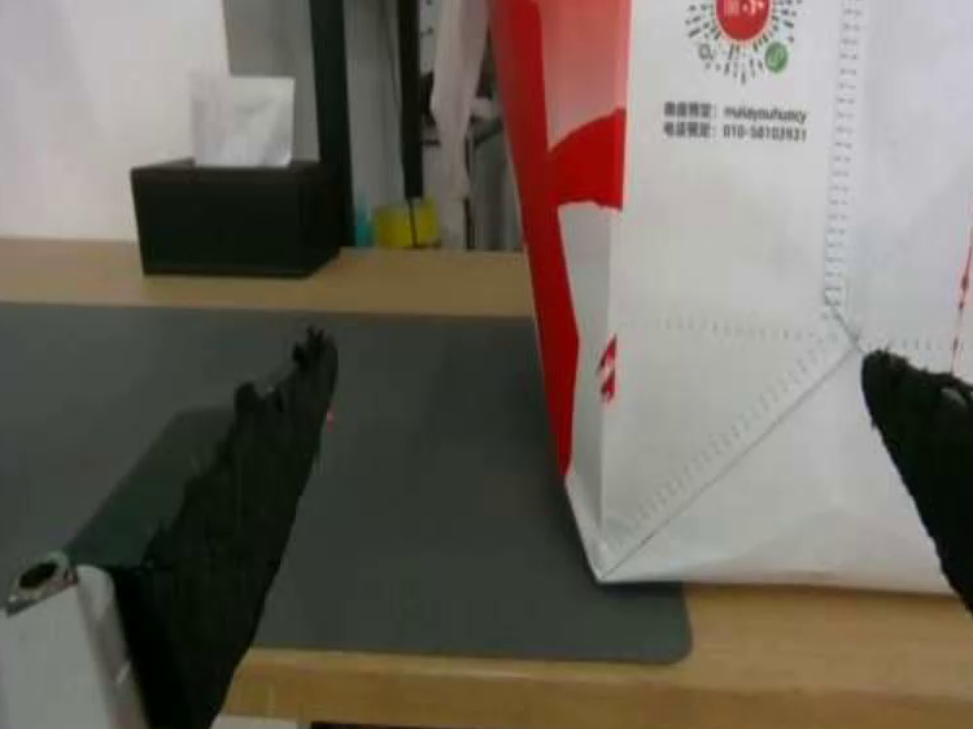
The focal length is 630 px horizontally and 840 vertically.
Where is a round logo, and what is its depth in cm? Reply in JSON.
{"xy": [742, 3], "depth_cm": 24.6}
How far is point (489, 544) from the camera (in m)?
0.34
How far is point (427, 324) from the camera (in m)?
0.62
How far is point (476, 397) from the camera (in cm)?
49.0
